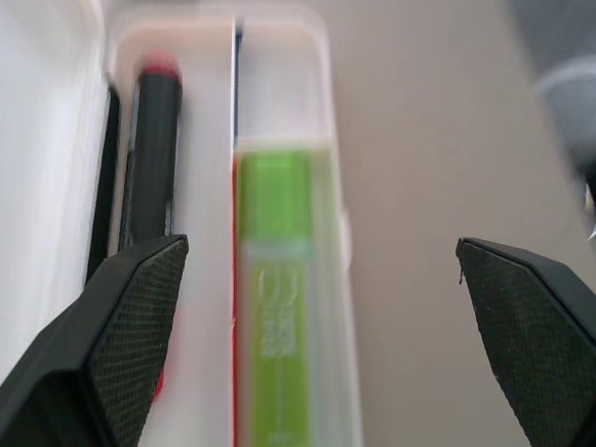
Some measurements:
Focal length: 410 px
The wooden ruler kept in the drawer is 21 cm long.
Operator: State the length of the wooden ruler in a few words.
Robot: 21 cm
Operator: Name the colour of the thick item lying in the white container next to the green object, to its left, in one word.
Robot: Black
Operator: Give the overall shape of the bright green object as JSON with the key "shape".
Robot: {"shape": "elongated rectangle"}
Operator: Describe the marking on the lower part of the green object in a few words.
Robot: pale, blurry lettering
Operator: What is the direct line distance between the spot at pixel (x=266, y=317) and the marker at pixel (x=152, y=159)? Reply in plain English.
Robot: The real-world distance between the spot at pixel (x=266, y=317) and the marker at pixel (x=152, y=159) is approximately 7.2 centimetres.
Operator: Looking at this photo, what's the depth of the marker at pixel (x=152, y=159)? Reply in plain English.
Robot: The distance from the camera to the marker at pixel (x=152, y=159) is 15.1 centimetres.
